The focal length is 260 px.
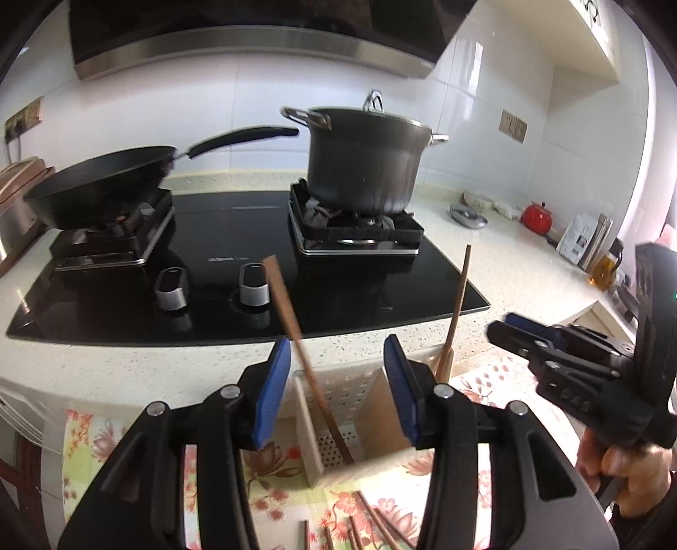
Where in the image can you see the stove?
(237, 270)

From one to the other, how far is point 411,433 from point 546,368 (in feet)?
0.313

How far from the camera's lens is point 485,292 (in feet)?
1.324

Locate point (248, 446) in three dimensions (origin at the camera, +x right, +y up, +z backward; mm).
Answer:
(-28, -54, -68)

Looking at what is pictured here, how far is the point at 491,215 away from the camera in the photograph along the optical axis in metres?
0.829

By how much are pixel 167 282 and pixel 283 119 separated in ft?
1.710

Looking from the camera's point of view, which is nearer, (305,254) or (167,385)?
(167,385)

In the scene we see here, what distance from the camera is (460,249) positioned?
52.6 cm

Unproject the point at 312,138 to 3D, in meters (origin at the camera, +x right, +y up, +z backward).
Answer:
(-0.040, 0.219, -0.366)

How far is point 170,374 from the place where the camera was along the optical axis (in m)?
0.204

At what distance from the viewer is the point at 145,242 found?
32.4 centimetres

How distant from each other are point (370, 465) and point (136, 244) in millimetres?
389

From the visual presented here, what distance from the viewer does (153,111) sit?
0.431 meters

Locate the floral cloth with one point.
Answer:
(94,435)

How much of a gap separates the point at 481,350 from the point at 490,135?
2.755ft

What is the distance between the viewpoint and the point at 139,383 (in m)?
0.185

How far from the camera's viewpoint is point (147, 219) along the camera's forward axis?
326 mm

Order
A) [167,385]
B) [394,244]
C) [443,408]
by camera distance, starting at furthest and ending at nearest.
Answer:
[394,244]
[167,385]
[443,408]

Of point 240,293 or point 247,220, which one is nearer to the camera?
point 240,293

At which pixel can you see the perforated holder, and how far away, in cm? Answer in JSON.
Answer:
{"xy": [338, 402], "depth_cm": 22.0}
